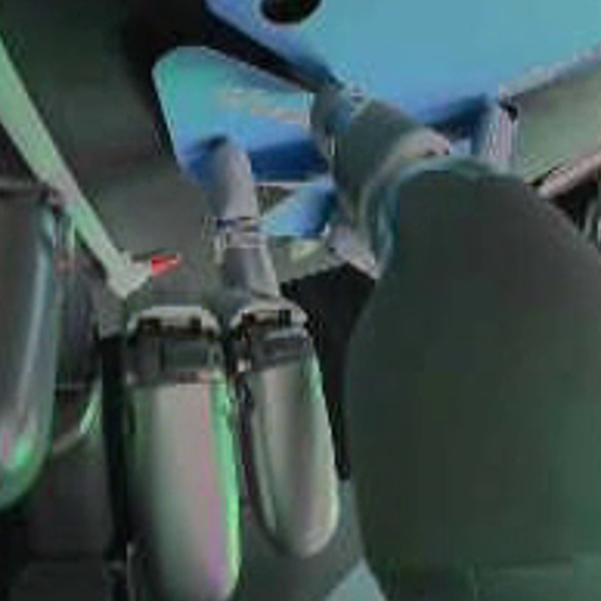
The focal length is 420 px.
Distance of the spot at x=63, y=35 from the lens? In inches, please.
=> About 3.1 inches.
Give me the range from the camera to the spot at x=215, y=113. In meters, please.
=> Looks like 0.119 meters.
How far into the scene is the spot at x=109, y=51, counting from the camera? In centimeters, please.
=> 8.9 centimeters from the camera.
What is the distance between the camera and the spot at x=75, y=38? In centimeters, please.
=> 8.0 centimeters from the camera.
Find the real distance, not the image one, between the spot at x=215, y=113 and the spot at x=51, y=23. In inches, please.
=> About 2.1 inches apart.
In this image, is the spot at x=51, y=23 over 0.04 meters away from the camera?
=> yep
